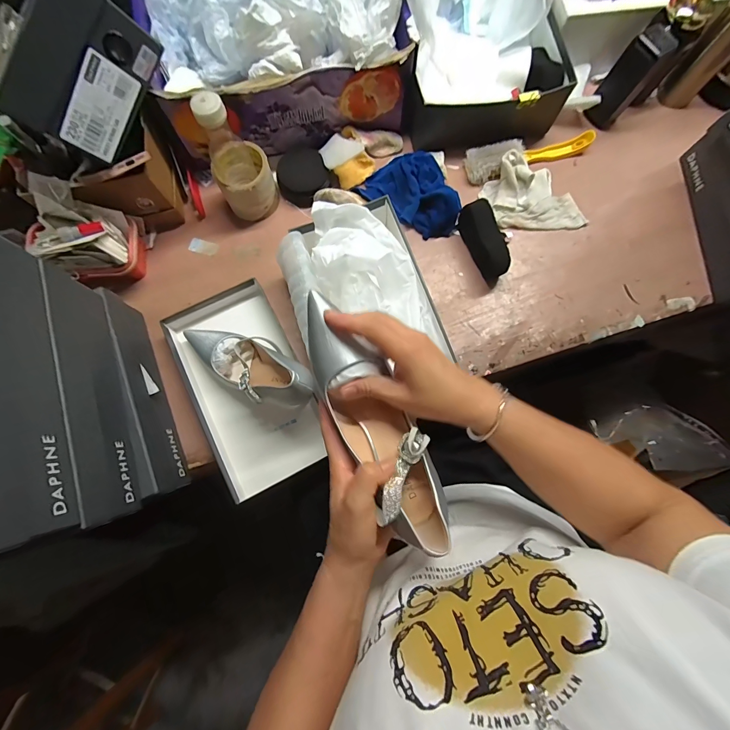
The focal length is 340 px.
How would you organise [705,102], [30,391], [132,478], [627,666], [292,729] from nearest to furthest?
1. [627,666]
2. [292,729]
3. [30,391]
4. [132,478]
5. [705,102]

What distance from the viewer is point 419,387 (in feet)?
0.97

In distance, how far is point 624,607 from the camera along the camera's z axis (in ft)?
0.66

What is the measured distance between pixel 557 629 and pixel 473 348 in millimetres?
397

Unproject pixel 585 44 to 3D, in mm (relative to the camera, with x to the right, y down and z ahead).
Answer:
(397, -577, 615)

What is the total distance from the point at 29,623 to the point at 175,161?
3.349 ft

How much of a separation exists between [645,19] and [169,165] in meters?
0.82

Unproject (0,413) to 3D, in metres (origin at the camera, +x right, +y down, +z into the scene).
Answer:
(-0.303, 0.040, 0.284)

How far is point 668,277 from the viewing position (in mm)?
573

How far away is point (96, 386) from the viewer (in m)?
0.40

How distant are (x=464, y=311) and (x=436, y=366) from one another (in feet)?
1.01

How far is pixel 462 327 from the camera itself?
56.3cm

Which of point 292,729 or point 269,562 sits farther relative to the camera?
point 269,562

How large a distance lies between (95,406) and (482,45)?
0.82 m

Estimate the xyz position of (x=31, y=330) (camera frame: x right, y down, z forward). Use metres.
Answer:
(-0.336, -0.035, 0.344)

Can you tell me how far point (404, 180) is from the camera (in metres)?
0.58

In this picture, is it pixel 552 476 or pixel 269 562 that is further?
pixel 269 562

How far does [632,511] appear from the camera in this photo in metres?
0.29

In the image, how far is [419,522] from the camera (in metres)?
0.32

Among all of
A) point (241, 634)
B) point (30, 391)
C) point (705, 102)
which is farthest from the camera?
point (241, 634)

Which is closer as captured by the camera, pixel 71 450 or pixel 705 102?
pixel 71 450

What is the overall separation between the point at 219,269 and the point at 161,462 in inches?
12.94

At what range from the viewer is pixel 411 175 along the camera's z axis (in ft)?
1.88
